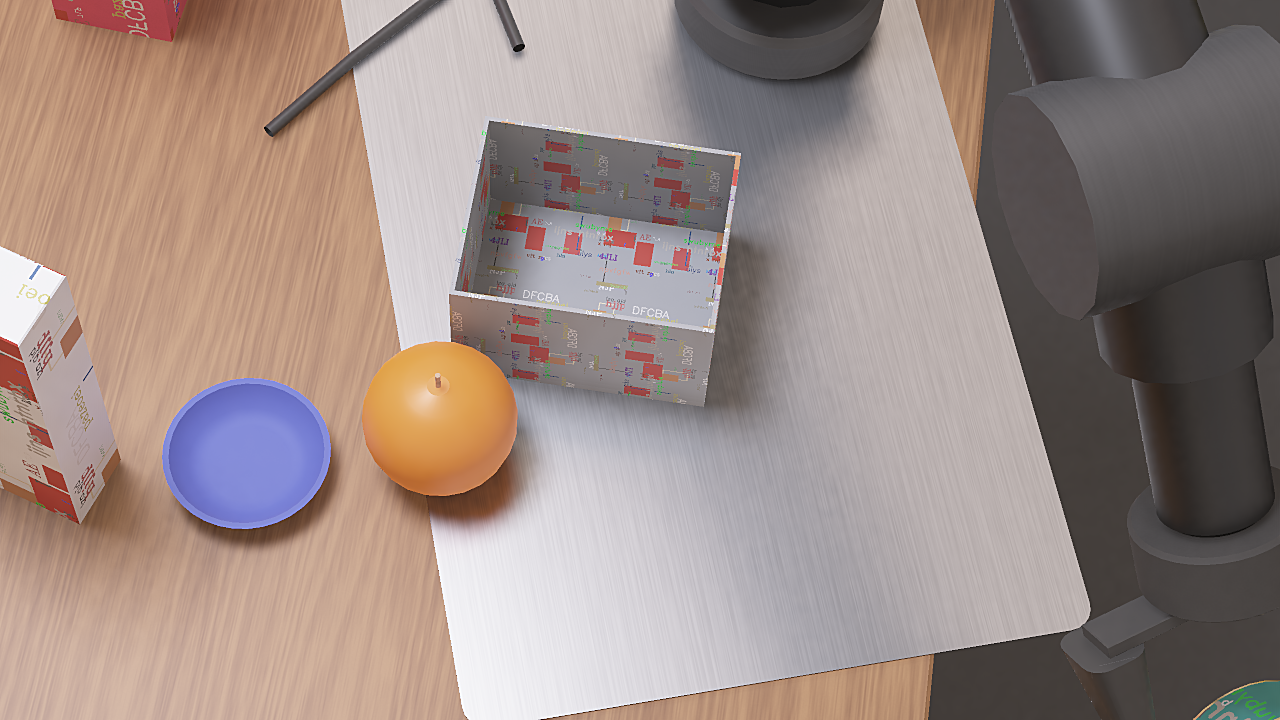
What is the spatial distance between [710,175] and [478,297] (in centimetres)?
13.7

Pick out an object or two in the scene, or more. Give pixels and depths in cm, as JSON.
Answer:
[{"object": "bin", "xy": [594, 256], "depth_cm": 132.9}]

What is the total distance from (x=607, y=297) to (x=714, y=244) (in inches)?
2.42

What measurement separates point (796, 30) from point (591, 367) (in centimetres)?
21.4

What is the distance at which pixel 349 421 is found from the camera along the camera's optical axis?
1286 millimetres

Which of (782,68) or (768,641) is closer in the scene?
(768,641)

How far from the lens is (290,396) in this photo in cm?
127.5

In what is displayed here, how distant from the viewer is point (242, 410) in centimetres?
128.0

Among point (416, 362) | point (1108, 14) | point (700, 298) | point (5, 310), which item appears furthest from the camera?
point (700, 298)

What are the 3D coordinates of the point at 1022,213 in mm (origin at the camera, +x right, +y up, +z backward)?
(139, 53, -975)

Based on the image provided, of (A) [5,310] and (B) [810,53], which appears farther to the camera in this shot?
(B) [810,53]

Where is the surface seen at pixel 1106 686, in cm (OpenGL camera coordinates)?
(17.8, -12.5, -102.9)

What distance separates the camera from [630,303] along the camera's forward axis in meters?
1.317

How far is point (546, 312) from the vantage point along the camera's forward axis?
48.64 inches

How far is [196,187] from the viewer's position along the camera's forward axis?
4.406 ft

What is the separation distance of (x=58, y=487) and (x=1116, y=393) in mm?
1026

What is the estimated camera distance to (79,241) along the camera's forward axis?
1326 millimetres

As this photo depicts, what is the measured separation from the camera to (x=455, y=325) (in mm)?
1259
